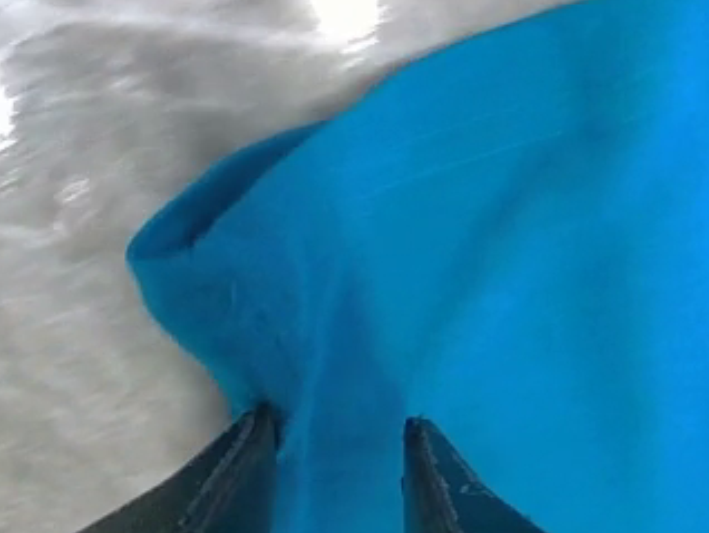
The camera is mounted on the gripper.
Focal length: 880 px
What's the camera's distance to the surface at x=313, y=139? In centimetres, please. Format: JSON

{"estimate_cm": 14.7}

how far away is the surface at x=591, y=157 from the camera in this shot
In centimetres, please. Format: JSON

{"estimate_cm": 15.5}

I'm wondering how far the surface at x=313, y=139 is from the surface at x=197, y=141. In centimetres, please. Format: JSON

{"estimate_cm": 1.9}

From the camera, how far is the surface at x=607, y=52? In centimetres, please. Format: JSON

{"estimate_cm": 15.0}

Going by depth from the camera, is the surface at x=701, y=496 the nearer one relative to the surface at x=197, y=141? Format: JSON

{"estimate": false}

